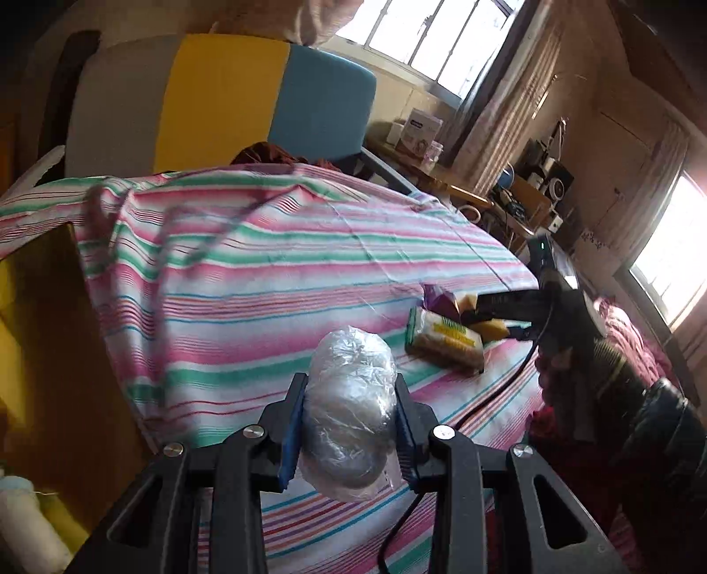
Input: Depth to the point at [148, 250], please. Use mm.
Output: 241 mm from the camera.
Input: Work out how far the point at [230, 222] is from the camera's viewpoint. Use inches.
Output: Around 12.2 in.
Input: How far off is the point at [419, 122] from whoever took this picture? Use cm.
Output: The camera is 100.7 cm from the point at [419, 122].
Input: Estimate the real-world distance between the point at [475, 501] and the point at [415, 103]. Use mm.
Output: Approximately 1634 mm.
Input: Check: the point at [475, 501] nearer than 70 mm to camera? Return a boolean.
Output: true
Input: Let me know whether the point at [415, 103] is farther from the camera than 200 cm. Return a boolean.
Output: false
